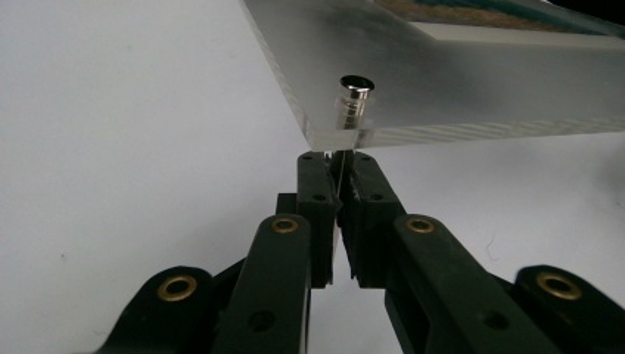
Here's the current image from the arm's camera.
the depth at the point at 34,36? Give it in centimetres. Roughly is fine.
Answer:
Looks like 19 cm.
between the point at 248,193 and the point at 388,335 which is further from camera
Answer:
The point at 248,193 sits farther back.
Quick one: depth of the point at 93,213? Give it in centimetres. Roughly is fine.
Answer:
It's roughly 14 cm from the lens.
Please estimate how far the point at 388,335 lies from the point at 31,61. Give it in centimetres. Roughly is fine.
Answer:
24 cm
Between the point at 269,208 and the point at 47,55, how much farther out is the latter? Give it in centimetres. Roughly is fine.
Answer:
The gap is 3 cm.
